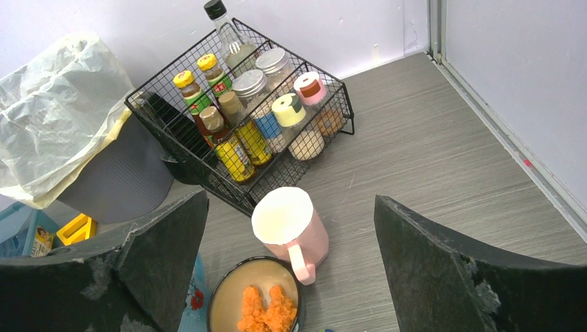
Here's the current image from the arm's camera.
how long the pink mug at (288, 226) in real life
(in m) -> Lengthwise, the pink mug at (288, 226) comes in at around 0.117 metres.
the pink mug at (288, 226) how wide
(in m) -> The span of the pink mug at (288, 226) from edge to edge is 0.073 metres.
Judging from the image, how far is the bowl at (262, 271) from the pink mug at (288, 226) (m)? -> The real-world distance between the bowl at (262, 271) and the pink mug at (288, 226) is approximately 0.093 metres.
